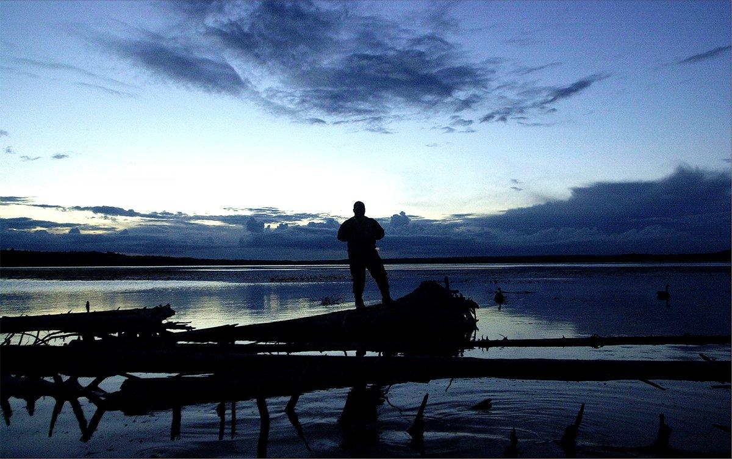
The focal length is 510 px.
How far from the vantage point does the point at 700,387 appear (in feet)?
30.7

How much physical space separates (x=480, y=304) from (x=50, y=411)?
76.6ft

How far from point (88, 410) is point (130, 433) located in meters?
1.66

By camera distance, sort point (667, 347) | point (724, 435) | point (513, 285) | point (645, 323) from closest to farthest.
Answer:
1. point (724, 435)
2. point (667, 347)
3. point (645, 323)
4. point (513, 285)

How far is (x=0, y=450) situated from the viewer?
692 cm

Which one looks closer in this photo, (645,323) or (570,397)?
(570,397)

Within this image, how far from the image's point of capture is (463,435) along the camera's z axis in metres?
7.11

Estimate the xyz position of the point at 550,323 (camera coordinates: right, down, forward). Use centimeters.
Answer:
(712, 364, 1950)

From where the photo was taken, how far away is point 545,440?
6879mm

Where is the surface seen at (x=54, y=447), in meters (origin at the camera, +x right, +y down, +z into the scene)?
(-4.31, 3.02, 6.99)

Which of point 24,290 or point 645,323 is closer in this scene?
point 645,323

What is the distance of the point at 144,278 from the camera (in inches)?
2781

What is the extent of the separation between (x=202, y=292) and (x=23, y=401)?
104ft

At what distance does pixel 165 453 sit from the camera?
6656mm

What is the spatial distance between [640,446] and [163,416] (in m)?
7.03

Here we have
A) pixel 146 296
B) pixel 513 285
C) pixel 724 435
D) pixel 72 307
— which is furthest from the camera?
pixel 513 285

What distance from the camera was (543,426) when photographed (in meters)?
7.39

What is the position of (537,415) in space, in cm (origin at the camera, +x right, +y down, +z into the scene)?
(266, 289, 784)

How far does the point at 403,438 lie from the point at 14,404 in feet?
22.7

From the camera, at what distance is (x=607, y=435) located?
7.06 m

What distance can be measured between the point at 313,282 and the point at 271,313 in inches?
1331

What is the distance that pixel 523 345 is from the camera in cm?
811

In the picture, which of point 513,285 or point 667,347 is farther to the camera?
point 513,285
